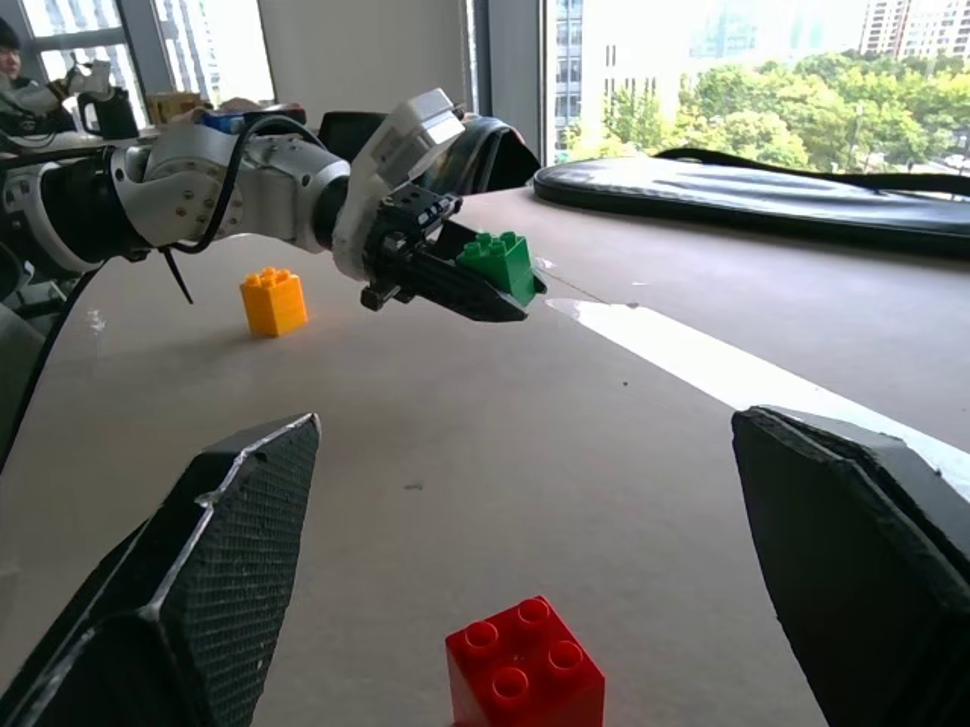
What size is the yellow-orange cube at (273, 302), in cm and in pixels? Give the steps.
True span ≈ 4.9 cm
Edges: (267, 268), (280, 335)
Span in pixels = sqrt((280 - 267)^2 + (335 - 268)^2) = 68 px
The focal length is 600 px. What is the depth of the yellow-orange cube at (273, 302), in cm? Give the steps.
Depth = focal length * true span / span in pixels = 600 * 4.9 / 68 = 43.2 cm
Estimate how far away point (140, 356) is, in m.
0.42
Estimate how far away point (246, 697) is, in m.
0.07
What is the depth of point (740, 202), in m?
0.60
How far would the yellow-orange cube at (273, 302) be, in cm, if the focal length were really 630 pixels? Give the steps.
Depth = focal length * true span / span in pixels = 630 * 4.9 / 68 = 45.4 cm
